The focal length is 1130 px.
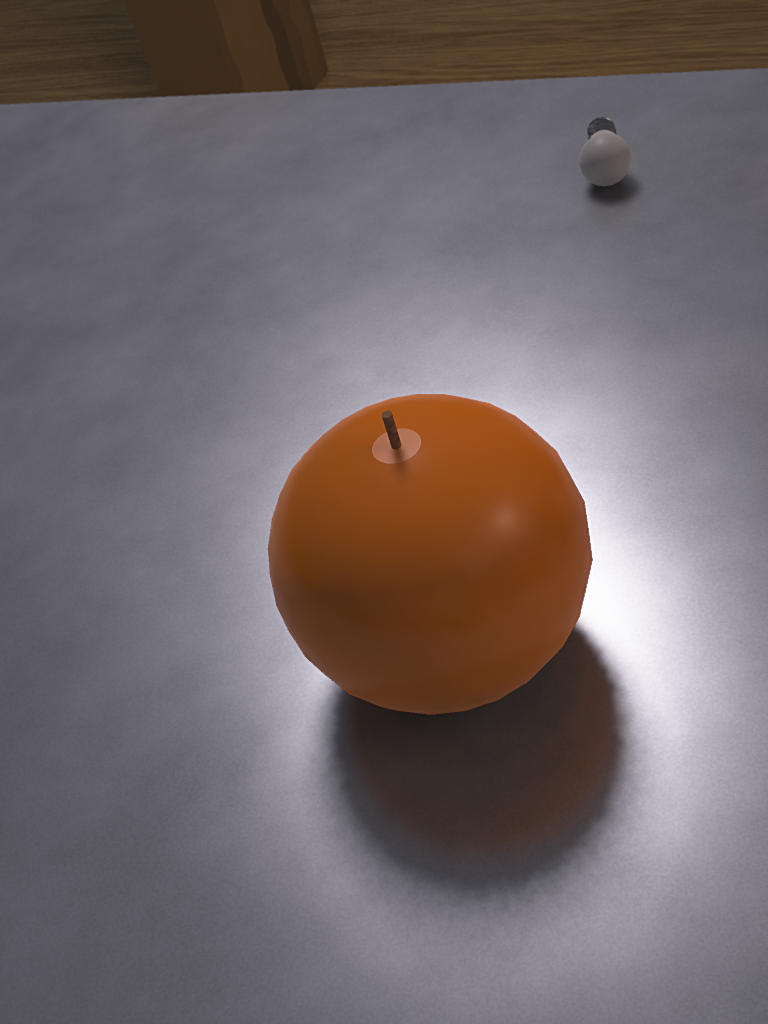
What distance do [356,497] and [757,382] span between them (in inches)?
6.68

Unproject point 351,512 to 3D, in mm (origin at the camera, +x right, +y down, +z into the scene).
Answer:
(-8, 0, 264)

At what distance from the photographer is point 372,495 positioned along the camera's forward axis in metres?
0.26

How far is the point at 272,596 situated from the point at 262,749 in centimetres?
5.6

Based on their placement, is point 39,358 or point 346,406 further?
point 39,358

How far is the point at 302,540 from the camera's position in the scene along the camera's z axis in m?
0.27

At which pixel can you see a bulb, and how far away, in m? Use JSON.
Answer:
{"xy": [604, 154], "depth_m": 0.454}

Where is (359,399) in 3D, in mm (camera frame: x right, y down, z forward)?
(-9, -41, 411)

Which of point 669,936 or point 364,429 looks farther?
point 364,429

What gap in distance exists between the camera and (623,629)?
12.37 inches

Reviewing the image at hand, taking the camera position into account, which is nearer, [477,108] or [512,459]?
[512,459]

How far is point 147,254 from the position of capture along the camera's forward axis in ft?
1.70

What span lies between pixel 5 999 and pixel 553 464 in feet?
0.62

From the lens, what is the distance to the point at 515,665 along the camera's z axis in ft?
0.89

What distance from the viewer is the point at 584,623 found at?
0.32 meters

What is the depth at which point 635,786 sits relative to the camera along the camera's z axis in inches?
11.06

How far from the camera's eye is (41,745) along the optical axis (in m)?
0.33

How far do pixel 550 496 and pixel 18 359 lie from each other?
0.29 meters
